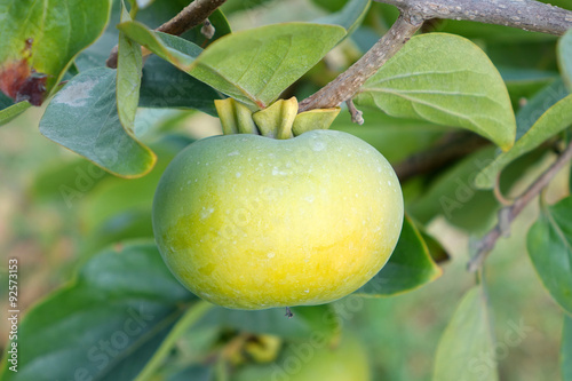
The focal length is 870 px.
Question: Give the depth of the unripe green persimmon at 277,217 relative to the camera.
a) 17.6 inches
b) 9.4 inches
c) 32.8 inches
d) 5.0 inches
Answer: b

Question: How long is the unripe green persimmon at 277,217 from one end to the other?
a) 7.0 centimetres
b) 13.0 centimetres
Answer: a

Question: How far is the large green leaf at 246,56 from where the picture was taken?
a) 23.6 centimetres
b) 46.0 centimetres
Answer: a

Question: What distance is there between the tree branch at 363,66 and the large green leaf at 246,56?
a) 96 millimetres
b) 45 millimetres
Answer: b

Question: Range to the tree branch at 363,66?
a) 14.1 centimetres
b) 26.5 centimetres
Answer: b

